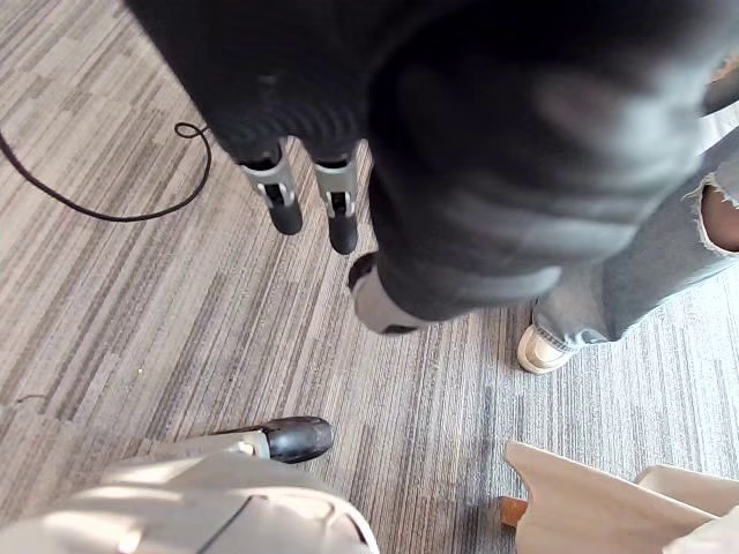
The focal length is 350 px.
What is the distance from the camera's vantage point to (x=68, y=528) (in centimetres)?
15.4

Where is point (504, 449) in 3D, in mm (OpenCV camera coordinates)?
(223, 291, 630)

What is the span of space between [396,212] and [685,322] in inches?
44.28

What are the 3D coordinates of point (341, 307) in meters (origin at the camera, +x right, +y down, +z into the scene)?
(-0.073, 0.035, 0.641)

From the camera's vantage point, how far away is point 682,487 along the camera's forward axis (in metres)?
0.418

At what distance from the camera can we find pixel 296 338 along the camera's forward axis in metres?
0.599

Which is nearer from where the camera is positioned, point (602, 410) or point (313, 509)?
point (313, 509)

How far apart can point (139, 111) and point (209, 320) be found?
0.453m

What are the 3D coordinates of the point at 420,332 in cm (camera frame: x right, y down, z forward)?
(7.7, 8.5, 66.6)

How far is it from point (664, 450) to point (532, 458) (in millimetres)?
420

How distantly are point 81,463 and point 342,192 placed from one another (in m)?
0.566

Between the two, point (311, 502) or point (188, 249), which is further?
point (188, 249)

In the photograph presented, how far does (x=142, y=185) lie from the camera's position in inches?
24.47

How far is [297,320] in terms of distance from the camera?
24.02 inches

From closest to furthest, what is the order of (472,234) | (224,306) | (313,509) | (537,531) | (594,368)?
(472,234)
(313,509)
(537,531)
(224,306)
(594,368)

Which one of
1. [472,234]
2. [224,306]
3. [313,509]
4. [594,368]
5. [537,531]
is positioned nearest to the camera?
[472,234]

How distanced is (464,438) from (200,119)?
80.1 centimetres

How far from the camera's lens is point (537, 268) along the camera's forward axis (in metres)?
0.073

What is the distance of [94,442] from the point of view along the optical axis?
47.6 centimetres

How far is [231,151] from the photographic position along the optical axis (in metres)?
0.094

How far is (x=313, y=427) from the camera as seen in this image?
539 millimetres

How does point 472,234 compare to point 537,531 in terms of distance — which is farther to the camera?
point 537,531

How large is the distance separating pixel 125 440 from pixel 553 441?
2.347 ft
